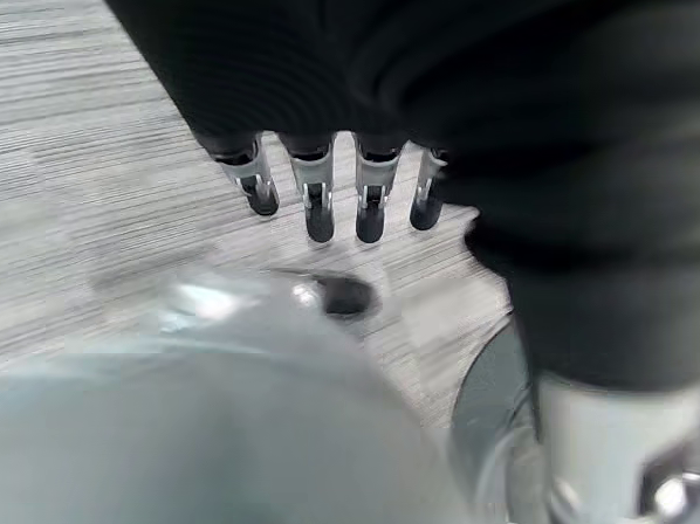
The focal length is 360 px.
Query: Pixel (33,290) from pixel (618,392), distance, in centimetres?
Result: 56.0 cm.
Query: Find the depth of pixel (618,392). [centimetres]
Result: 6.3 cm.
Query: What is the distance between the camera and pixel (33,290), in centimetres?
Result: 43.2 cm.
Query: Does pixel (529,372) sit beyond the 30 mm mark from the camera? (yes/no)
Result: Yes.
